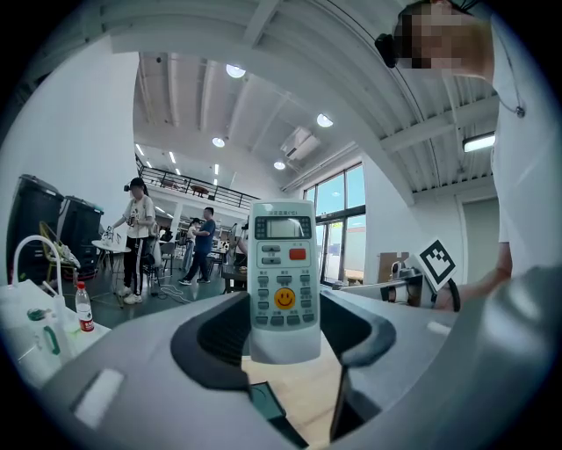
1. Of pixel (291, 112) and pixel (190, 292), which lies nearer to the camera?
pixel (190, 292)
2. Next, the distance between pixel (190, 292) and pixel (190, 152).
21.1 ft
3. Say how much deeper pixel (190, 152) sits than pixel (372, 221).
6.6 ft
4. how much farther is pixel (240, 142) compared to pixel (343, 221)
4.6 ft
